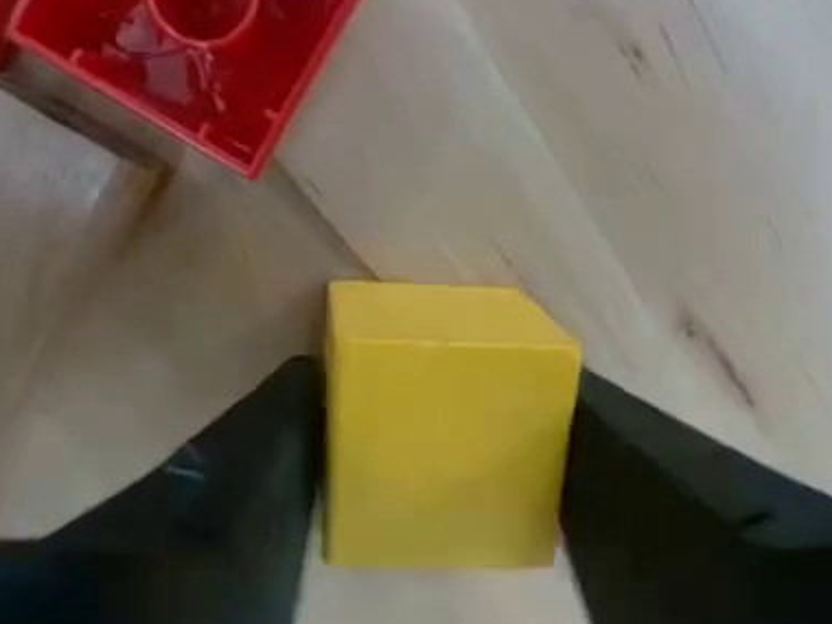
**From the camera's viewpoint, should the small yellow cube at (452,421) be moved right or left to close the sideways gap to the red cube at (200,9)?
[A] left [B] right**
[A] left

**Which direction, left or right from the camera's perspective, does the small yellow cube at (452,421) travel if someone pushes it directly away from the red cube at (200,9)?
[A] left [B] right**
[B] right

